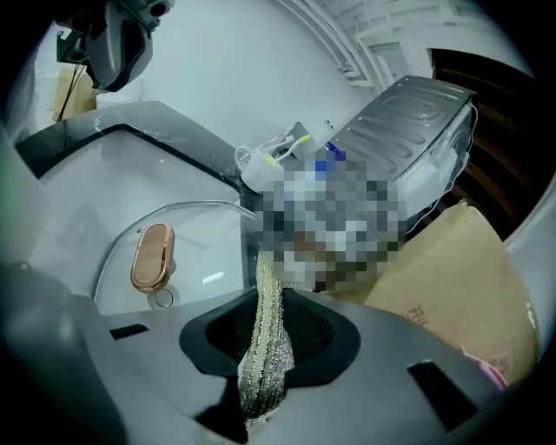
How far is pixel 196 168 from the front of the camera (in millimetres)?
249

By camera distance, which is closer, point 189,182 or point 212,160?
point 189,182

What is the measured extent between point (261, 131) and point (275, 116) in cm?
30.6

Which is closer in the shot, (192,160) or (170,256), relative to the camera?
(170,256)

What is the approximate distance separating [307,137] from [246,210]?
351mm

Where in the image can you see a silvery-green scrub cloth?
[268,348]

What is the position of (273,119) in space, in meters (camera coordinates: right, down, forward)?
(-0.041, -1.496, 1.614)

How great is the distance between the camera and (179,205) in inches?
8.85

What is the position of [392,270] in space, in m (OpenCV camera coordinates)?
(0.151, 0.062, 0.132)

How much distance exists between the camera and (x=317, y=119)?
5.590 feet

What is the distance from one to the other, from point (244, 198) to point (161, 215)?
0.588ft

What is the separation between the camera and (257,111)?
1.50 meters

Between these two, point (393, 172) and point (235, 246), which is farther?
point (393, 172)

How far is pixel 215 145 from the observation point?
35.5 centimetres

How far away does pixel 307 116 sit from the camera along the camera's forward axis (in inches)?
65.23

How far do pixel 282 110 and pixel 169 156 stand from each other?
6.600 feet

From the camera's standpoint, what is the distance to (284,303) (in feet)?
0.33

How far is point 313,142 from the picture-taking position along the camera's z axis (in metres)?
1.83
